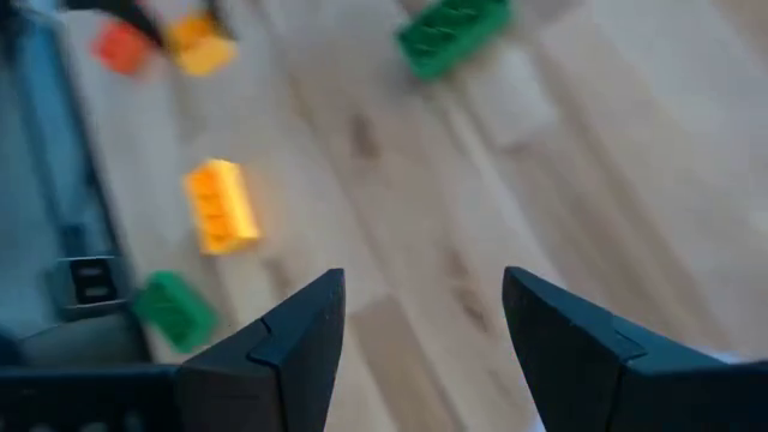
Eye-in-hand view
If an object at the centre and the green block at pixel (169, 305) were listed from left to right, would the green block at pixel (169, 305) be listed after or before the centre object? Before.
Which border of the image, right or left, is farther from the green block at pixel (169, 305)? Right.
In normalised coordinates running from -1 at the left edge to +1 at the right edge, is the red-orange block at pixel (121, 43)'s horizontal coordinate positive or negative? Negative.
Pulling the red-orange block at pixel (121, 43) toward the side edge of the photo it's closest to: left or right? Left.
